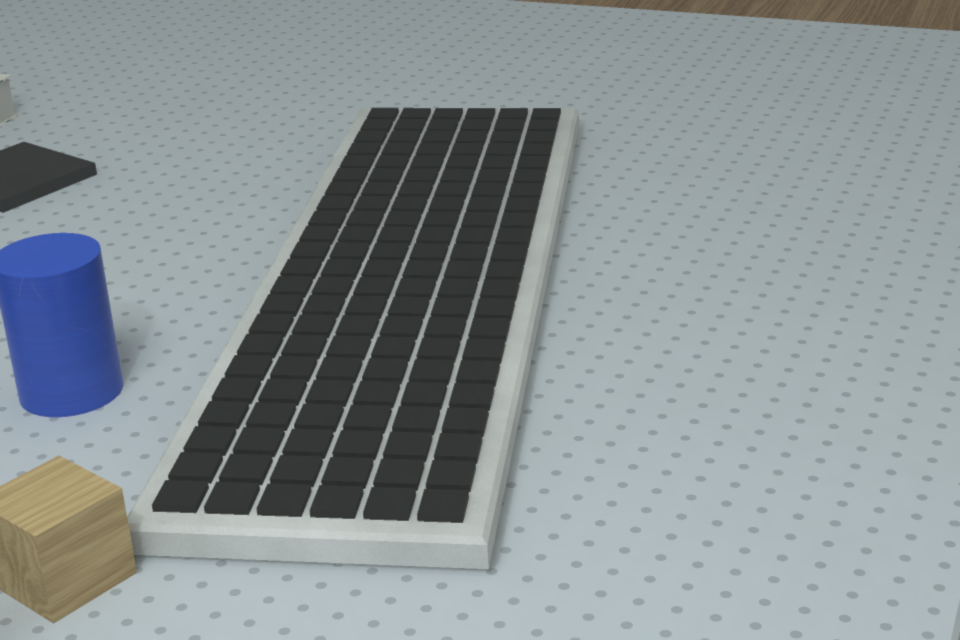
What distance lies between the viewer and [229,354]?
659mm

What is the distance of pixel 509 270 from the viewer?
2.341ft

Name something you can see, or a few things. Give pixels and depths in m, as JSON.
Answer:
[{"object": "keyboard", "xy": [377, 355], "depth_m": 0.647}, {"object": "cylinder", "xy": [59, 324], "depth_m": 0.628}]

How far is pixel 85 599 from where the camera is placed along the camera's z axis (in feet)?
1.745

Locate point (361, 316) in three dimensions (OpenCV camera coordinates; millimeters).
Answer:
(-51, -2, 679)

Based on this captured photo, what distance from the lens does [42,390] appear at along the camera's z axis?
2.104 feet

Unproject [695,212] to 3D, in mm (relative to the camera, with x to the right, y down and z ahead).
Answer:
(110, -55, 805)

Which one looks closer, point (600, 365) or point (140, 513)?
point (140, 513)

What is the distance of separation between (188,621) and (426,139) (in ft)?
1.333

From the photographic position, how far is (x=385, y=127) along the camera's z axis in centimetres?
88.9

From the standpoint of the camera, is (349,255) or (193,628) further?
(349,255)

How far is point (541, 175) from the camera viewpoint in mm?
814

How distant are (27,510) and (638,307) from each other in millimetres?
301

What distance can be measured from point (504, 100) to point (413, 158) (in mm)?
147

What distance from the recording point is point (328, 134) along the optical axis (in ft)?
3.058

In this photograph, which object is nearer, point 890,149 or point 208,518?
point 208,518

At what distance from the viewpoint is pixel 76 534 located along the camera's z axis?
52.1cm

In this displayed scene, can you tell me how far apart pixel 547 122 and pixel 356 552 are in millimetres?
402
